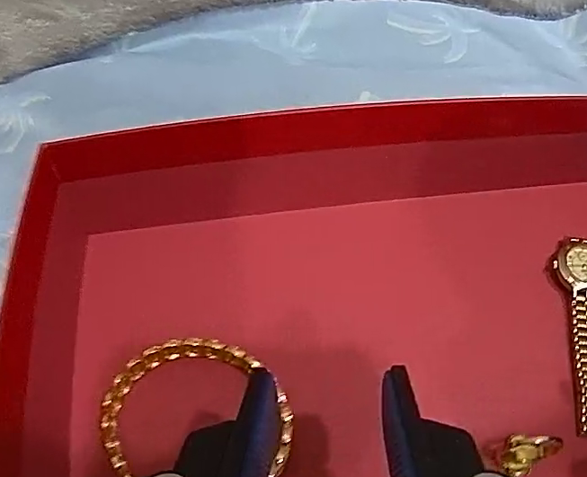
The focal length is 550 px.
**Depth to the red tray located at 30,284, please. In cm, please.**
15.3cm or so.

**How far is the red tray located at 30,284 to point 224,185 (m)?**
Roughly 0.078m in a straight line.

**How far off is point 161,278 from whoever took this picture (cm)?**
Around 19.5cm.

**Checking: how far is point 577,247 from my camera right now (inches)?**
Depth: 7.5in.

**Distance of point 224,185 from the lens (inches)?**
I'd say 7.8in.

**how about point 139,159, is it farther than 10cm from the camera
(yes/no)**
Yes

